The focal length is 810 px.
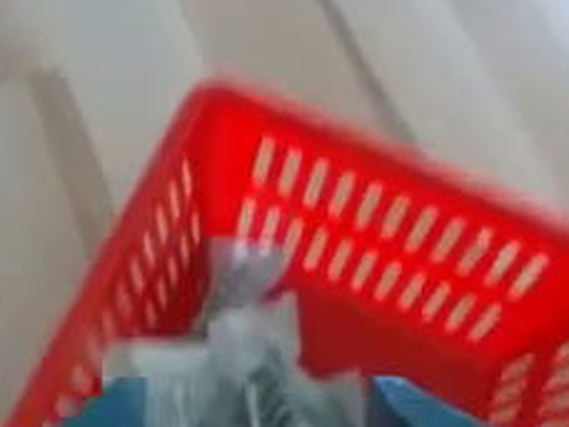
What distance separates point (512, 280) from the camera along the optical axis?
20.7 cm

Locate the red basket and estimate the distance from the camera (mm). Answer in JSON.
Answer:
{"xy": [452, 275], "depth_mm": 213}

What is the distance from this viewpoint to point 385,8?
0.940 ft

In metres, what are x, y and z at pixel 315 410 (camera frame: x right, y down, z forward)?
(0.007, 0.049, 0.200)

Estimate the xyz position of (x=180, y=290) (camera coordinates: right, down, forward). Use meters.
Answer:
(-0.028, 0.021, 0.217)

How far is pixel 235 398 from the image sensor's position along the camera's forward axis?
0.198 meters

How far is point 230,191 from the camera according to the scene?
214 mm

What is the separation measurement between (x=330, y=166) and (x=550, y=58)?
124 mm

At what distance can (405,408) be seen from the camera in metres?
0.097

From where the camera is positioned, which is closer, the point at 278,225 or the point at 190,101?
the point at 190,101

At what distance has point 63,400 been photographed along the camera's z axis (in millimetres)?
168

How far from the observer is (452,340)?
0.231 meters

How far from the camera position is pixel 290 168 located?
8.02 inches

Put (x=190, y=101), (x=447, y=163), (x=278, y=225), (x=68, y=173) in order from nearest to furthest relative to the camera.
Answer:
(x=190, y=101) < (x=278, y=225) < (x=68, y=173) < (x=447, y=163)

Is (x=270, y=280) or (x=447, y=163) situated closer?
(x=270, y=280)

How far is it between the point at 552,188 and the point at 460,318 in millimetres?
64

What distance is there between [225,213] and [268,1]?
0.308 ft

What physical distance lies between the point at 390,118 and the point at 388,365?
0.082m
